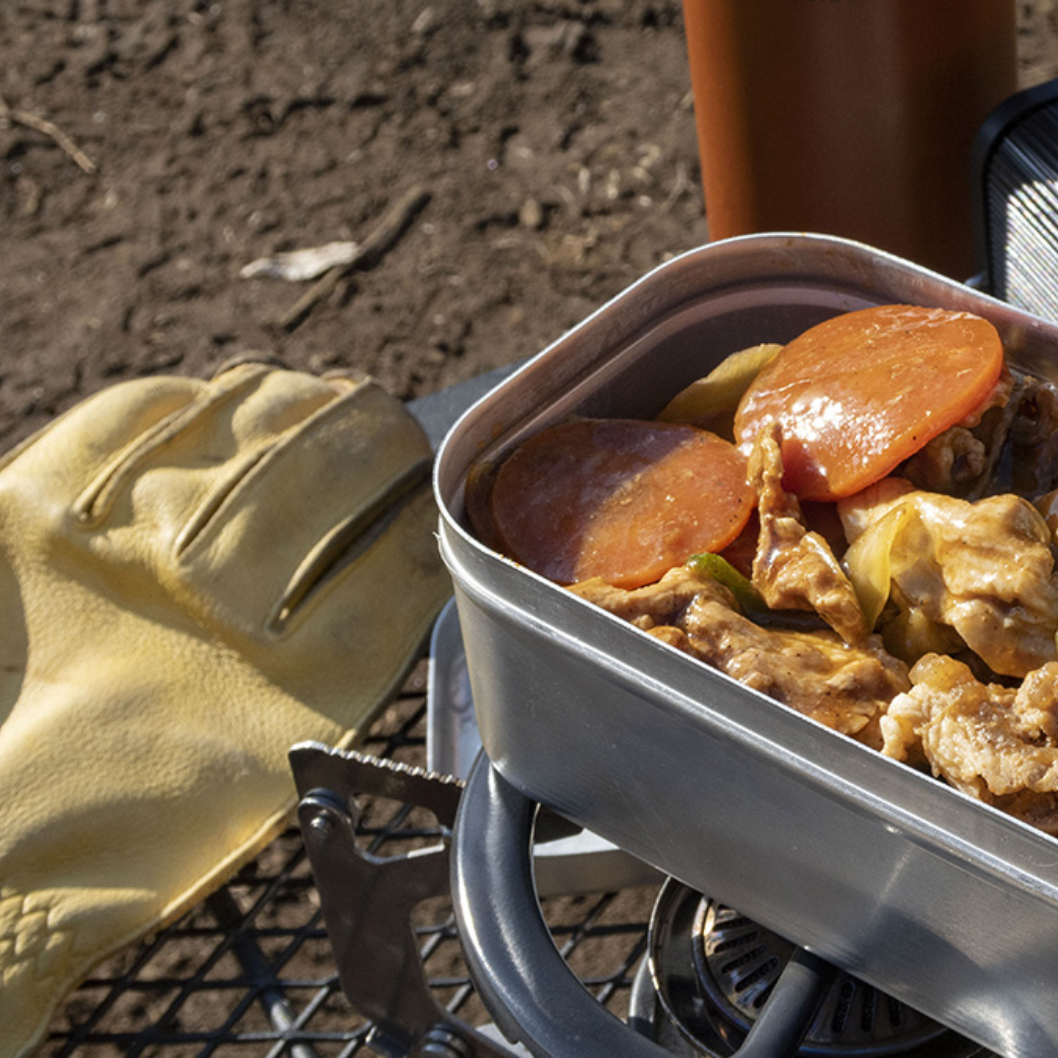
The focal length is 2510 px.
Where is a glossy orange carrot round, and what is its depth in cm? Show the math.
Pixel: (619, 499)
Endpoints: (492, 511), (750, 488)
Apparent span = sqrt((750 - 492)^2 + (511 - 488)^2) = 259 px
True span: about 4.0 cm
Depth = focal length * true span / apparent span = 2510 * 4.0 / 259 = 38.8 cm
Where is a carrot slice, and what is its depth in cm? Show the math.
Pixel: (869, 392)
Endpoints: (740, 442), (996, 334)
Apparent span = sqrt((996 - 740)^2 + (442 - 334)^2) = 278 px
True span: about 4.3 cm
Depth = focal length * true span / apparent span = 2510 * 4.3 / 278 = 38.8 cm
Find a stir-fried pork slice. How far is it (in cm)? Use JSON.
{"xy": [1025, 765], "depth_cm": 33.9}
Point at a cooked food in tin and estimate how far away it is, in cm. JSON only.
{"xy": [1019, 599], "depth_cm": 36.0}
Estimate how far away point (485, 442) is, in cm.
38.8
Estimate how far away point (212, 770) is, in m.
0.51
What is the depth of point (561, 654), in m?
0.36
